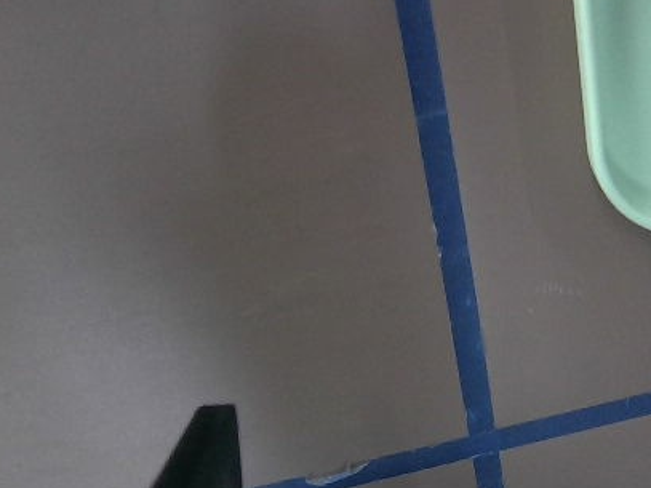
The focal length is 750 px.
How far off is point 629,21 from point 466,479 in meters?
0.165

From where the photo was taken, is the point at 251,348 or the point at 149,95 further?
the point at 251,348

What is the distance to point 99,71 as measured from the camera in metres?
0.211

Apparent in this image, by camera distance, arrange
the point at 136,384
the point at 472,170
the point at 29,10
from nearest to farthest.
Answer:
the point at 29,10, the point at 472,170, the point at 136,384

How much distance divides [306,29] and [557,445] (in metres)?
0.169

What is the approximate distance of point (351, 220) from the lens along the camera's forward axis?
0.754 feet

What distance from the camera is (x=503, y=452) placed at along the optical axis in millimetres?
264

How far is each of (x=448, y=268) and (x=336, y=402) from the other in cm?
6.0

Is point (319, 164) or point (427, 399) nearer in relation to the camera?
point (319, 164)

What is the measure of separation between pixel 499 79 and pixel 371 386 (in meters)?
0.109

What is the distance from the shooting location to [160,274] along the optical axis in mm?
234

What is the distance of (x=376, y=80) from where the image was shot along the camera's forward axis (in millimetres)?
215

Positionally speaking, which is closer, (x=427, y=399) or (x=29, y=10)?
(x=29, y=10)

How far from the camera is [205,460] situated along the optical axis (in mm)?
125

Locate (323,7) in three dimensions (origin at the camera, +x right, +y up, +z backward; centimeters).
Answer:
(0.0, 6.5, -20.7)

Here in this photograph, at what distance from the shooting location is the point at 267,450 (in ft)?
0.847

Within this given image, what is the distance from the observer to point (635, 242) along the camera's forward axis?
23.7 cm

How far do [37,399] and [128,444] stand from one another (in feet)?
0.104

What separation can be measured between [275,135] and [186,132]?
2.5 centimetres

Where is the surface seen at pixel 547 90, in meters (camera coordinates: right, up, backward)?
(0.066, 0.046, -0.218)

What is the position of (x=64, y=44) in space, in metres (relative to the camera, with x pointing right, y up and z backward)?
(-0.069, 0.054, -0.209)

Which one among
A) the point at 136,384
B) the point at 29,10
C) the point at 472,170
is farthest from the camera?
the point at 136,384

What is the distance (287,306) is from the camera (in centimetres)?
23.9
